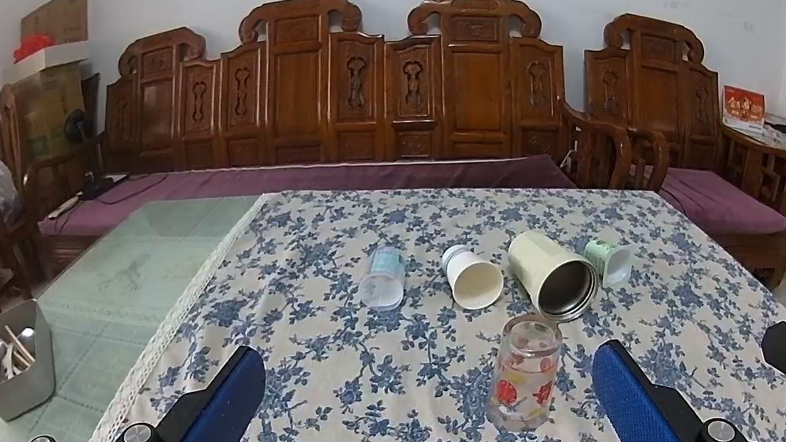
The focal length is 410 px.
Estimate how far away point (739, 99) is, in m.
1.443
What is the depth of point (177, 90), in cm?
147.2
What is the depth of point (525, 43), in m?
1.447
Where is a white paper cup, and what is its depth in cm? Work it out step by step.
Location: (476, 283)
Endpoints: (449, 284), (497, 266)
Size in the image = sqrt((497 - 449)^2 + (284 - 266)^2) = 51 px
Real size: about 6.7 cm
Distance = focal length * real size / size in the image = 410 * 6.7 / 51 = 53.9 cm
